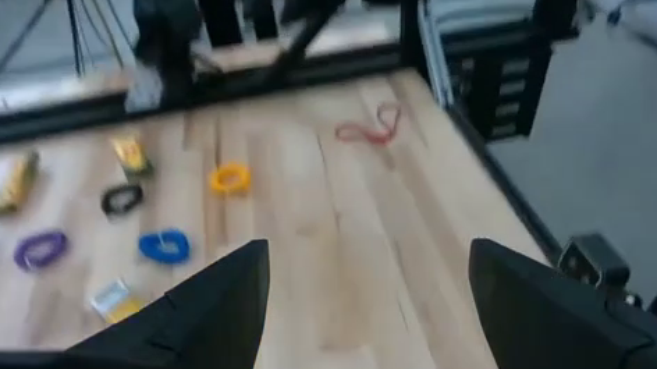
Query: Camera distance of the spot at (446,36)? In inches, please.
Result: ~28.5 in.
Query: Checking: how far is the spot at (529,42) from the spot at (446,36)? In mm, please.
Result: ~130 mm.
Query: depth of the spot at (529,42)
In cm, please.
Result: ~70.3 cm.
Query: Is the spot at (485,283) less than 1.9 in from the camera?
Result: Nope.
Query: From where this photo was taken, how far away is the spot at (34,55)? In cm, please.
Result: ~302.2 cm.
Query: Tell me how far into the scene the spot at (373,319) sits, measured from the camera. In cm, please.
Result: ~40.0 cm.
